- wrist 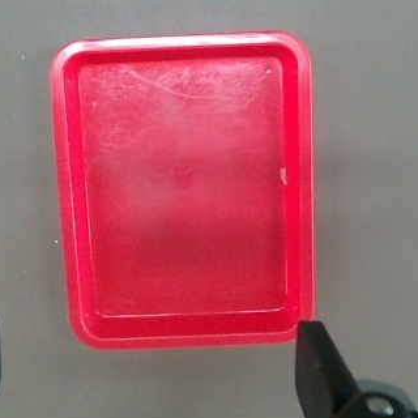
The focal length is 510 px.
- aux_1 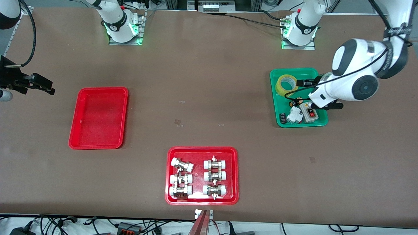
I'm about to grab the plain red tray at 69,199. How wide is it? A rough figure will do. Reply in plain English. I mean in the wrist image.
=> I'd put it at 11 in.
